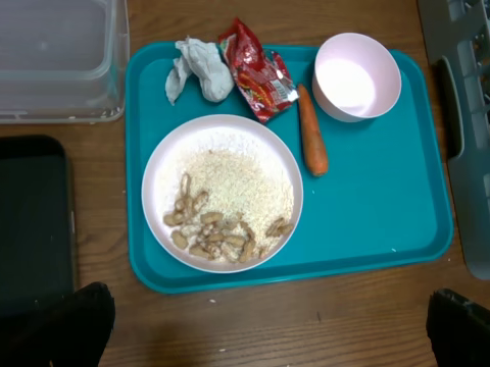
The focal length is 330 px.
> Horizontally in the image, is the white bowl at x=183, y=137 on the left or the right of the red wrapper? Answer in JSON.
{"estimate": "left"}
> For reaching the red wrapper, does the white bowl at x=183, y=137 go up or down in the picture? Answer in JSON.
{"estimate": "up"}
